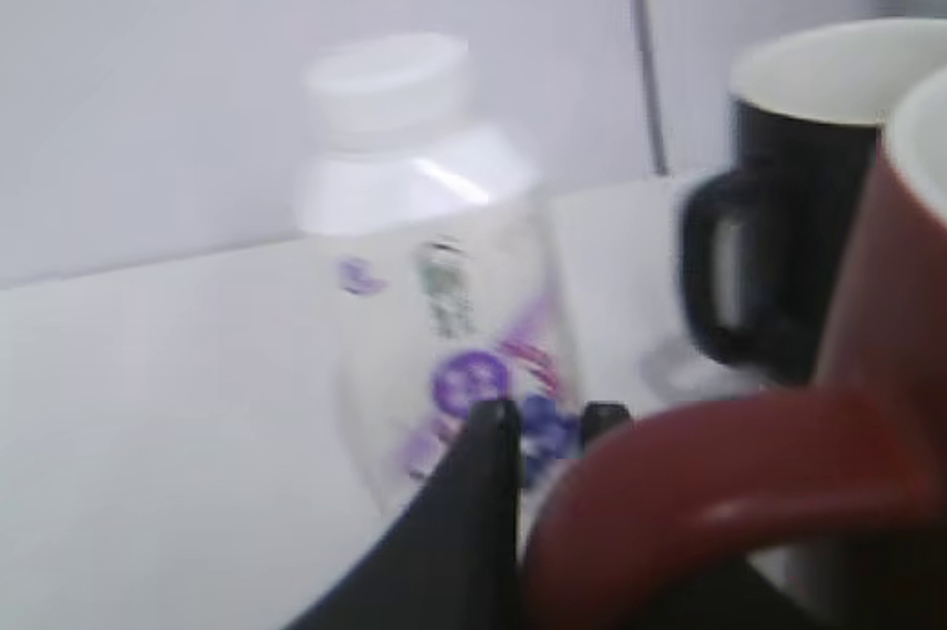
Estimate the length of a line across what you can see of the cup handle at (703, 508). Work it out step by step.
True size ≈ 3.5 cm
Edge pixels: (523, 592), (901, 416)
Apparent size = sqrt((901 - 523)^2 + (592 - 416)^2) = 417 px
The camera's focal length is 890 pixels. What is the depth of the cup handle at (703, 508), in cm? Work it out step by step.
Distance from the camera = focal length * true size / apparent size = 890 * 3.5 / 417 = 7.5 cm
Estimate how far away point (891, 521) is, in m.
0.07
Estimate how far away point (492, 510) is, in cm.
8.8
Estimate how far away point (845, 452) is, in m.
0.07
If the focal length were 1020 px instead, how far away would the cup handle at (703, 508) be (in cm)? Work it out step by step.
Distance from the camera = focal length * true size / apparent size = 1020 * 3.5 / 417 = 8.6 cm
